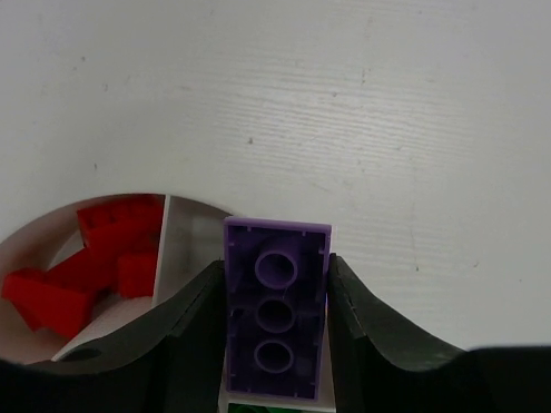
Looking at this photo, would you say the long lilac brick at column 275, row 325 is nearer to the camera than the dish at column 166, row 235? Yep
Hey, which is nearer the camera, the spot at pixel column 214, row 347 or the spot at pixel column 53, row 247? The spot at pixel column 214, row 347
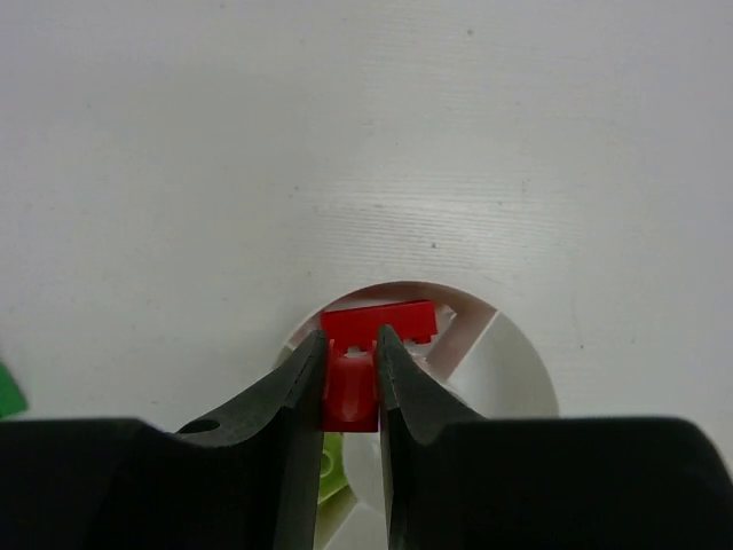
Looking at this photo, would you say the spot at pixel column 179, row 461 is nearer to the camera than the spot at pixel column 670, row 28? Yep
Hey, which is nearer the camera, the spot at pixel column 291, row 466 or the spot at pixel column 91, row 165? The spot at pixel column 291, row 466
